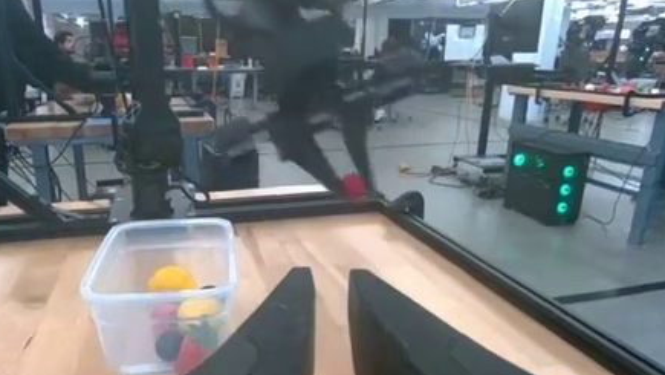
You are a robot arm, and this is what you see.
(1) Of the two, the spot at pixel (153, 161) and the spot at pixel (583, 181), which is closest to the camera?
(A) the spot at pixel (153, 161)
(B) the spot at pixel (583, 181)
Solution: A
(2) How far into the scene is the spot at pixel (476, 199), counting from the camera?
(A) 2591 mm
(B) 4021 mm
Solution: B
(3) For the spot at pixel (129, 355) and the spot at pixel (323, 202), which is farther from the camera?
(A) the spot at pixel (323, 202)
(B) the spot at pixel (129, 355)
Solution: A
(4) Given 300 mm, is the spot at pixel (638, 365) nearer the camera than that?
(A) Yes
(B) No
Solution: B
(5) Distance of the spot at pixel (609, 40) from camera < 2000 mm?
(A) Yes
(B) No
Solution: B
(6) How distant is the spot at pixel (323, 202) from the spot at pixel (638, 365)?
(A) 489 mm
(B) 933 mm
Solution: A
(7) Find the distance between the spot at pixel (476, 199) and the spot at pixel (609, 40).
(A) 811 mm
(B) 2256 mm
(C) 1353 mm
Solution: C
